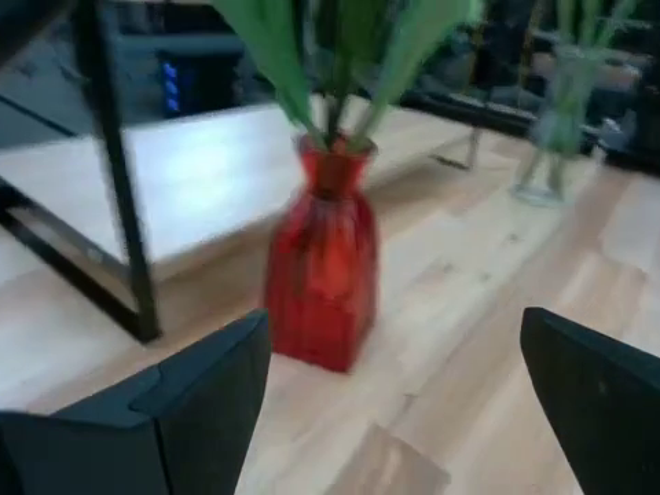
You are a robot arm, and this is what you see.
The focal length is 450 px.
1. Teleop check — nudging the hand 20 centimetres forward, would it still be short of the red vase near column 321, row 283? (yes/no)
No.
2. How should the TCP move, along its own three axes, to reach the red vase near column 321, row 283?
Left by 2.8 centimetres / down by 3.0 centimetres / forward by 9.4 centimetres.
